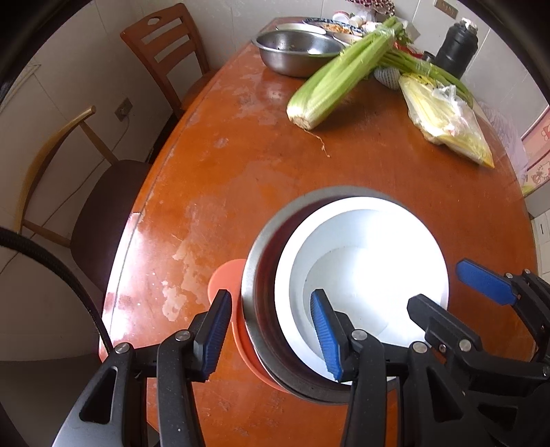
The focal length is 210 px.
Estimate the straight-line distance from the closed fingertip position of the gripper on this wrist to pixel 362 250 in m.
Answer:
0.07

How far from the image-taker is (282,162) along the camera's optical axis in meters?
0.23

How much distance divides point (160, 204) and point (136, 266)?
0.249 ft

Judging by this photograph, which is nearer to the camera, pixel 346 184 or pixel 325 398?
pixel 325 398

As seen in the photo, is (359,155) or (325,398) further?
(359,155)

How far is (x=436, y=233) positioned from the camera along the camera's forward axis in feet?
0.68

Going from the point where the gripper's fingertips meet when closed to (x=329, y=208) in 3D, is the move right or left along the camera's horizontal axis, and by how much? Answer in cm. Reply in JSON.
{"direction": "right", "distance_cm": 3.3}

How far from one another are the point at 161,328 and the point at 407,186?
1.070 feet

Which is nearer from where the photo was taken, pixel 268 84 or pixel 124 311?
pixel 124 311

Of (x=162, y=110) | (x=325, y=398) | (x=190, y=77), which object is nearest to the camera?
(x=325, y=398)

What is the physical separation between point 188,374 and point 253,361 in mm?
77

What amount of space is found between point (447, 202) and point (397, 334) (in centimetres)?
22.9

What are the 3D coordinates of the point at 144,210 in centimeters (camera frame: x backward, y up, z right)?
(-21.2, 3.5, -14.9)

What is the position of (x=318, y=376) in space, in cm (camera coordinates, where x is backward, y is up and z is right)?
(-10.5, -8.1, 2.7)

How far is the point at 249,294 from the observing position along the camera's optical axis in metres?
0.12

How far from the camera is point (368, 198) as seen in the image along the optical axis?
11.9 centimetres

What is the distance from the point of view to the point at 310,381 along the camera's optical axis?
0.10 metres

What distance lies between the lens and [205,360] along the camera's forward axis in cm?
6.8

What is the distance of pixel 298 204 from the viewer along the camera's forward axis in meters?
0.14

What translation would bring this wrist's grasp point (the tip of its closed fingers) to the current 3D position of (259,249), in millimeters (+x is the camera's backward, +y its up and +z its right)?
(-3, 29, -8)

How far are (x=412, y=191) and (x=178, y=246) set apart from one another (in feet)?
0.94

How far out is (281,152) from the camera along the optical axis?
234 millimetres

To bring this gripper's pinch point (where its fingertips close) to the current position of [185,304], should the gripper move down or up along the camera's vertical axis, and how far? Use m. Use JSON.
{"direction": "down", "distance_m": 0.027}

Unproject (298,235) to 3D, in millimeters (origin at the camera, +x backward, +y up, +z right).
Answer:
(-117, 3, 14)

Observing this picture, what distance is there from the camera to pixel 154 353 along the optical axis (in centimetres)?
6.9

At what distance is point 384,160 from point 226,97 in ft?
0.83

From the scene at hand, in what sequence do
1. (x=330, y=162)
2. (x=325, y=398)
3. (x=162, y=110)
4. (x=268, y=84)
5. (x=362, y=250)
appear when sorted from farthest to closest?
(x=162, y=110) → (x=268, y=84) → (x=330, y=162) → (x=362, y=250) → (x=325, y=398)
